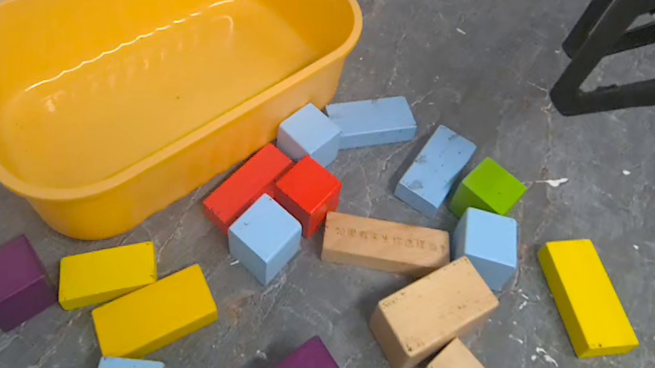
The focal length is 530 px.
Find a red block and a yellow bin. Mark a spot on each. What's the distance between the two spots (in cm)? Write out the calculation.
Red block: at (253, 179), depth ≈ 33.0 cm
Yellow bin: at (122, 78), depth ≈ 38.7 cm
Difference across the image ≈ 12.0 cm
Depth difference = 38.7 − 33.0 = 5.7 cm
Total distance = √(difference across the image² + depth difference²) = √(12.0² + 5.7²) = 13.3 cm
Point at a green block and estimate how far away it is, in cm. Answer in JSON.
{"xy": [487, 189], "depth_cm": 31.6}
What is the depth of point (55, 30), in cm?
36.3
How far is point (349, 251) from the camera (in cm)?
30.6
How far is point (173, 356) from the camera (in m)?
0.278
